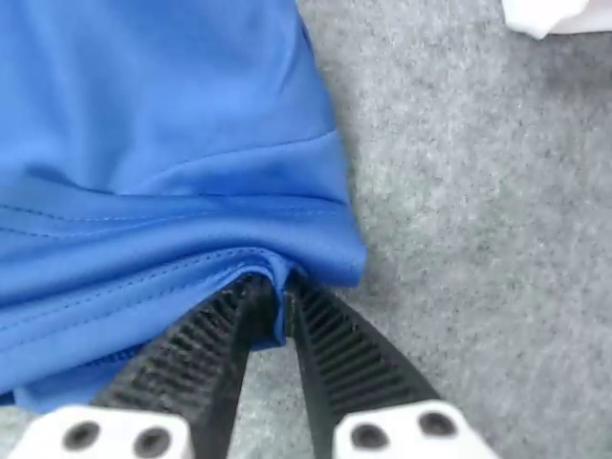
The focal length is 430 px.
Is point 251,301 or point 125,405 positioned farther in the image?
point 251,301

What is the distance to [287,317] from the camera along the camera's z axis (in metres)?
0.122

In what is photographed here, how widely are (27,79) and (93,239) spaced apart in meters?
0.052

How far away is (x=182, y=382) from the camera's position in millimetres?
87

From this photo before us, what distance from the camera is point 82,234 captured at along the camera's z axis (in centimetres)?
13.1

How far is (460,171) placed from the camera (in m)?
0.141

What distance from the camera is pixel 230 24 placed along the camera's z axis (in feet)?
0.435

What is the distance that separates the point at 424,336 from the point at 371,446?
0.224 feet

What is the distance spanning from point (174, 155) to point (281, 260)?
0.153 ft

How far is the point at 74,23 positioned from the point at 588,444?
0.671ft

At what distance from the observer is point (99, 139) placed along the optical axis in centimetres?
13.3

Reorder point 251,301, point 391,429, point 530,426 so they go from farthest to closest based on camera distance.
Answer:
point 530,426
point 251,301
point 391,429

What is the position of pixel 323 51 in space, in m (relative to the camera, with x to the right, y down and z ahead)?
(0.008, -0.057, 0.144)

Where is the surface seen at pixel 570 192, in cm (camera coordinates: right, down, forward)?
(8.7, -1.0, 14.0)

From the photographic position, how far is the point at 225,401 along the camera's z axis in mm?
91

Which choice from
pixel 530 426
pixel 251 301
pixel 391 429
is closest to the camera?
pixel 391 429

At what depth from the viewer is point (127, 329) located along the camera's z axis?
125mm

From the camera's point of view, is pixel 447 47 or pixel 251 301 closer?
pixel 251 301

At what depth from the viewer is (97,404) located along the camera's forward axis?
0.266 feet

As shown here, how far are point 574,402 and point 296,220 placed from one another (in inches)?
4.10

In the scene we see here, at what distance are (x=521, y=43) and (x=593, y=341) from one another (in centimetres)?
9.9

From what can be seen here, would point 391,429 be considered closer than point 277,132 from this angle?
Yes

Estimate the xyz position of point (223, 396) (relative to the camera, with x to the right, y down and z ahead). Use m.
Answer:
(-0.016, 0.036, 0.090)
